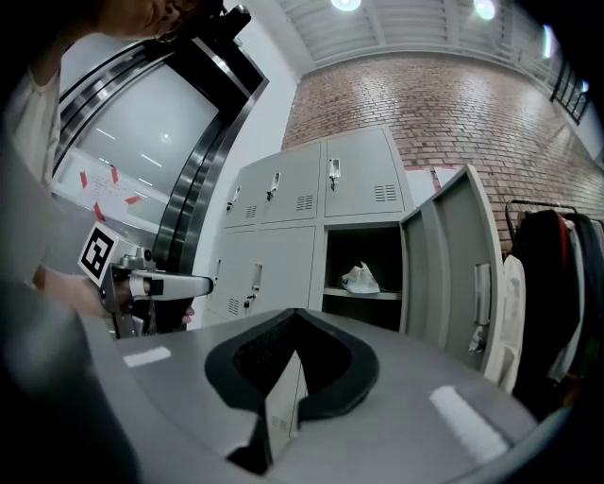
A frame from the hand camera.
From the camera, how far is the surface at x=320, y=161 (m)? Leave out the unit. 0.574
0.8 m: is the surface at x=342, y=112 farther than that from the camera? Yes.
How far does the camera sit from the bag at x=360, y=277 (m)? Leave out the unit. 0.408
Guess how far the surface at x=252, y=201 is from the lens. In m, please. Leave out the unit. 0.688
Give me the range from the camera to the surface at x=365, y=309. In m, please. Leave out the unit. 0.573
